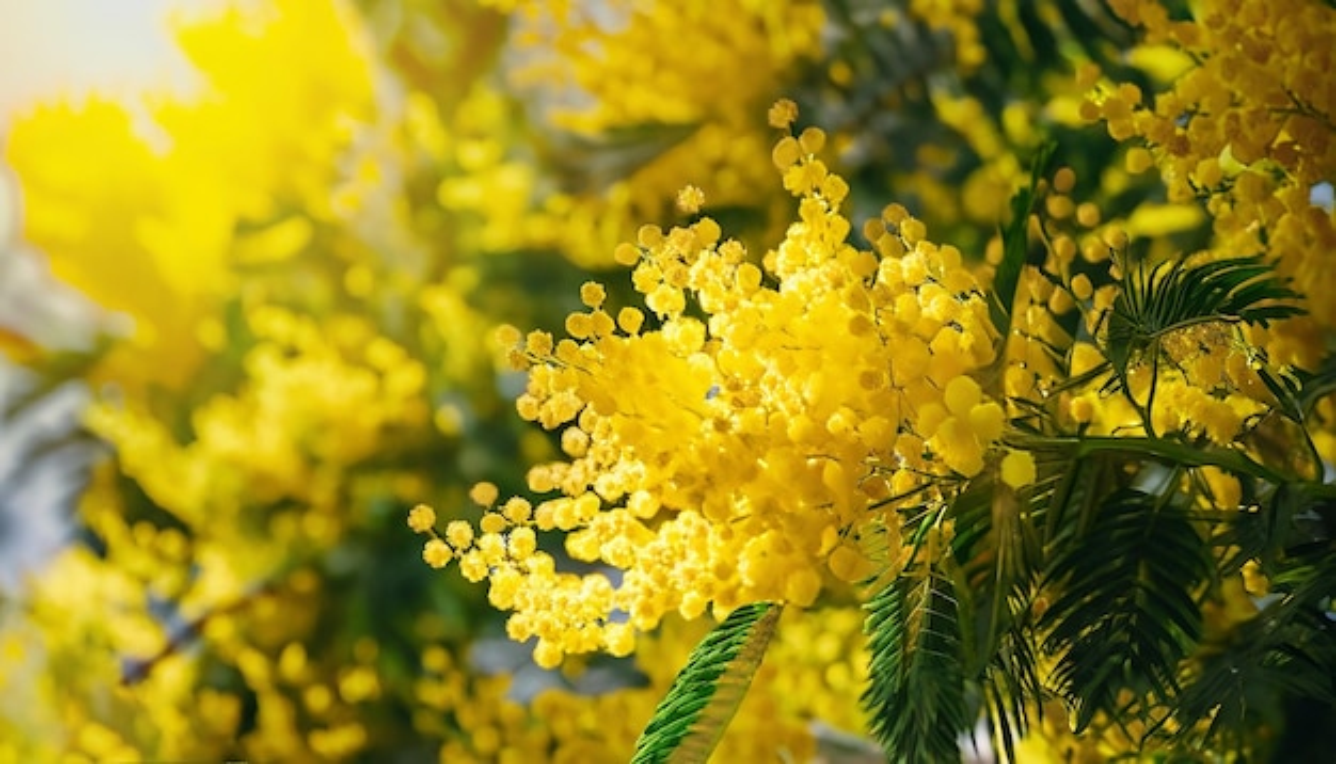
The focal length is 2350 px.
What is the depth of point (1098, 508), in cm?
57.9
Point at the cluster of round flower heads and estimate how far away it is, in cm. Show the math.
Pixel: (737, 421)
Endpoints: (494, 592), (959, 263)
Apparent size = sqrt((959 - 494)^2 + (592 - 263)^2) = 570 px
Real size ≈ 14.0 cm
Depth = focal length * real size / apparent size = 2350 * 14.0 / 570 = 57.7 cm
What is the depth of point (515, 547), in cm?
59.9
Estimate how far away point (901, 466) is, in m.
0.571
